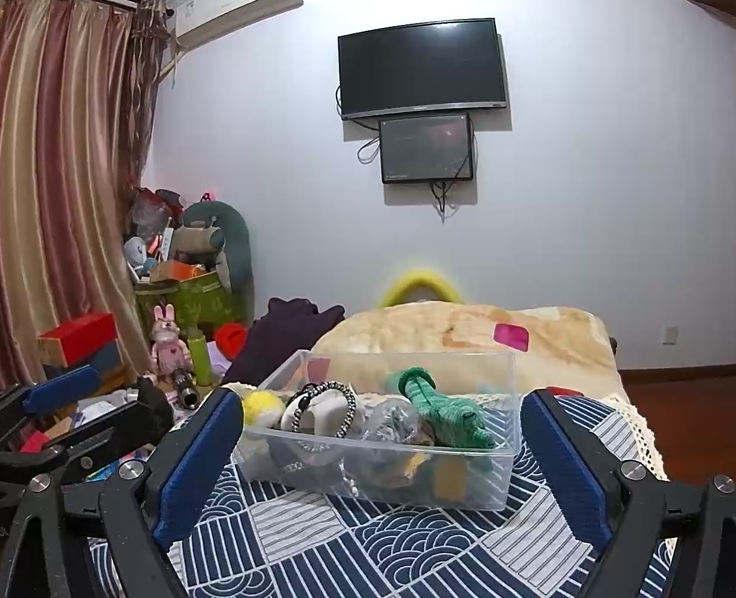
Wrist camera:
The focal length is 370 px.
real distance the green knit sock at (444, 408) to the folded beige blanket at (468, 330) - 60.3 centimetres
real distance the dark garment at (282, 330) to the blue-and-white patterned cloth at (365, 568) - 75.0 centimetres
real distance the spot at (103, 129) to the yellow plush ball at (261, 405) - 203.1 centimetres
